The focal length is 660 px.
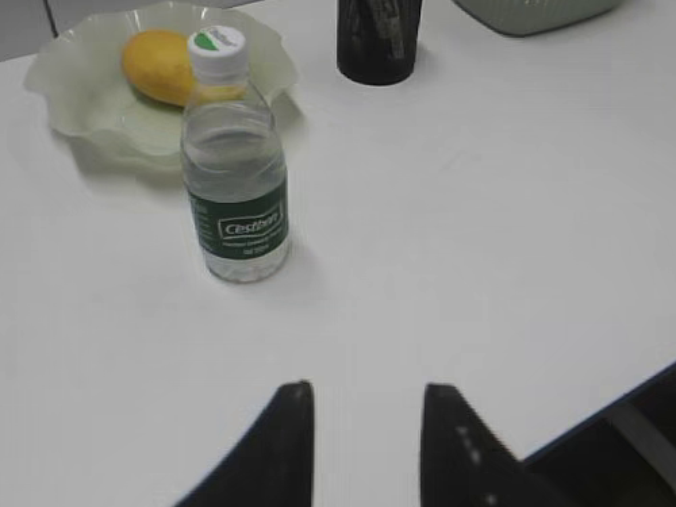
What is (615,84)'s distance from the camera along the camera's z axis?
63.9 cm

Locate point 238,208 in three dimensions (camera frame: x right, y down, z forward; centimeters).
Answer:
(-6.0, -2.7, 40.3)

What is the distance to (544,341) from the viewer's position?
0.428 m

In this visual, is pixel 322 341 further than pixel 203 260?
No

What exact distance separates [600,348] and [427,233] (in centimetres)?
14.4

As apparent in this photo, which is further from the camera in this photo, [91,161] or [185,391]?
[91,161]

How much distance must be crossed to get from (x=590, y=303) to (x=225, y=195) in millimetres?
253

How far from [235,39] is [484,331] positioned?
0.235 m

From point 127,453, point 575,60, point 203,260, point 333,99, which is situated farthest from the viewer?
point 575,60

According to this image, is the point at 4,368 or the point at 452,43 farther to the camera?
the point at 452,43

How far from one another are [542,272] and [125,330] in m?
0.285

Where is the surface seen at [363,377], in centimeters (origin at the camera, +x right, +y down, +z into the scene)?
(1.5, 7.6, 40.5)

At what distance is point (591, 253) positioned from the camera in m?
0.482

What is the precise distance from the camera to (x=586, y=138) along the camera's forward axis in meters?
0.578

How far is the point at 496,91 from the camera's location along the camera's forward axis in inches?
24.62

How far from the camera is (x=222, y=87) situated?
35.6cm

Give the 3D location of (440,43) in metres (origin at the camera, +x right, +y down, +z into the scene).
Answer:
(0.105, -0.215, 0.683)

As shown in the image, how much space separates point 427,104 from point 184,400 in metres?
0.353

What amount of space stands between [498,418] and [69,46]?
452mm

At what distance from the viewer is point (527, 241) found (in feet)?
1.606

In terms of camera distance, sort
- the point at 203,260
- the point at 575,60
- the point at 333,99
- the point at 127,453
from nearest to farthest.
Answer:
1. the point at 127,453
2. the point at 203,260
3. the point at 333,99
4. the point at 575,60

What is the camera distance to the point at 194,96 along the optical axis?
0.370 metres

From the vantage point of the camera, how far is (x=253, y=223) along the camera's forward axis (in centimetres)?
41.5
